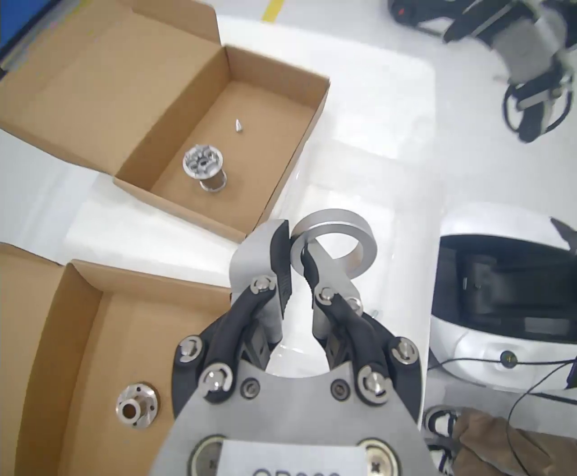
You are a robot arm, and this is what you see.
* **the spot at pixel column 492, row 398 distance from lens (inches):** 30
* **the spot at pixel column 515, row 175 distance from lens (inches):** 41
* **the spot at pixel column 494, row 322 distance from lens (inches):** 23
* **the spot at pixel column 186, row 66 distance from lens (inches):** 14
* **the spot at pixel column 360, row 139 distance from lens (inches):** 16
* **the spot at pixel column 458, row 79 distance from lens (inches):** 49
